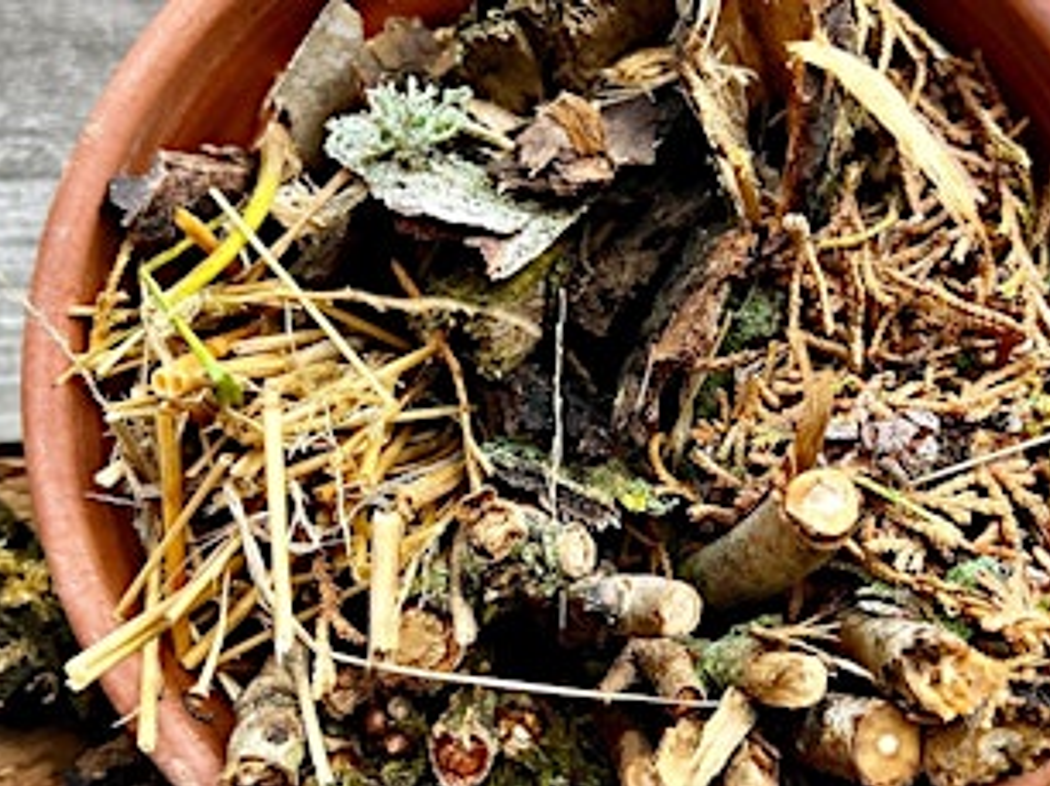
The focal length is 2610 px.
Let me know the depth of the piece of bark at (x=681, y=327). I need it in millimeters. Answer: Looks like 572 millimeters.
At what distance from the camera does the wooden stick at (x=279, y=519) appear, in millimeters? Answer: Roughly 564 millimeters from the viewpoint.
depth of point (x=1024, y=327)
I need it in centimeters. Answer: Estimated at 59.0 centimeters.
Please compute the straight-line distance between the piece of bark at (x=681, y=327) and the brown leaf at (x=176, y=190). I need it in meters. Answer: I get 0.122 meters.
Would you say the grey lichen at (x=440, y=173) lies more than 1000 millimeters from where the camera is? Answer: No.
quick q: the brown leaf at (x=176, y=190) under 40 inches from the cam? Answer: Yes.
